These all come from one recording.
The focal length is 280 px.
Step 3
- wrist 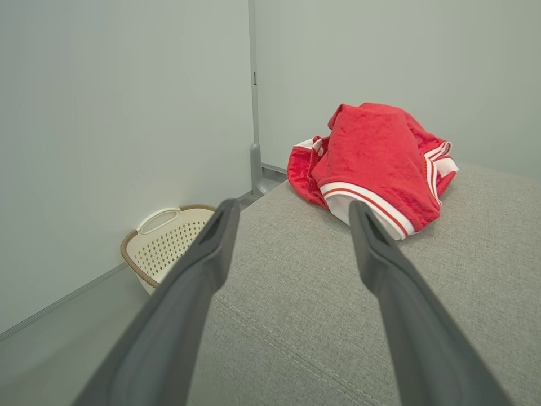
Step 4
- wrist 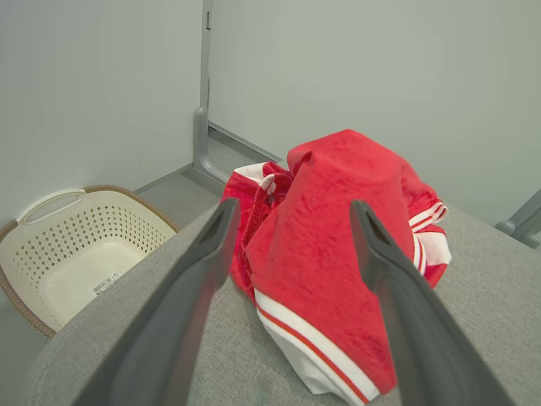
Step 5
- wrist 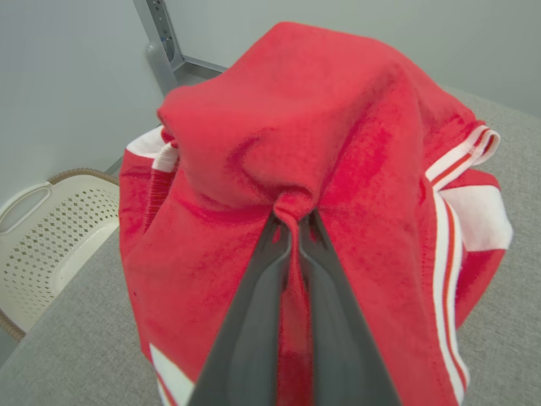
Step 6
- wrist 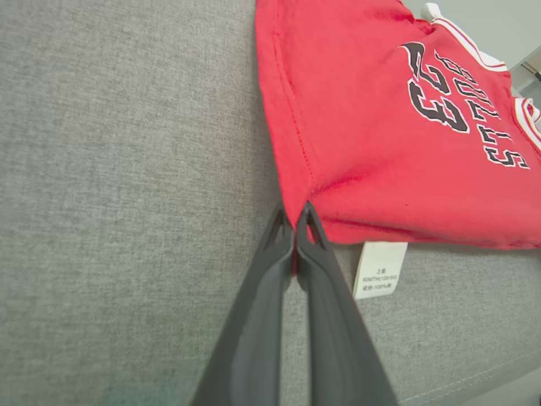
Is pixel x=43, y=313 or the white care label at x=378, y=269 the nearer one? pixel x=43, y=313
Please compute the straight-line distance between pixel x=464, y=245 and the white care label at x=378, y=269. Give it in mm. 87
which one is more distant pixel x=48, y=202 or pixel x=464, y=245 pixel x=464, y=245
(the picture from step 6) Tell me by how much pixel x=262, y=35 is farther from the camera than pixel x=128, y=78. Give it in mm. 42
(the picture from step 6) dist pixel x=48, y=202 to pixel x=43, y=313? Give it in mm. 36
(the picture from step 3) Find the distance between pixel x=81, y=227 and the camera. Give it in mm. 556
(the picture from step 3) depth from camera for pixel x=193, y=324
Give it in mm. 69
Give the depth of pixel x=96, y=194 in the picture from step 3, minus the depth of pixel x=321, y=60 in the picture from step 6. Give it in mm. 375
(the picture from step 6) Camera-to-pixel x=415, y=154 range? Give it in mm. 184
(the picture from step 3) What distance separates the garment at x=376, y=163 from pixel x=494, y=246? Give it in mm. 152
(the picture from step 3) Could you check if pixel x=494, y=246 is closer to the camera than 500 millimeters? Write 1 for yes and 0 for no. 1
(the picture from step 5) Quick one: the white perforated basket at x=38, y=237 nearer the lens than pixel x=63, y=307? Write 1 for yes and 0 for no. 0
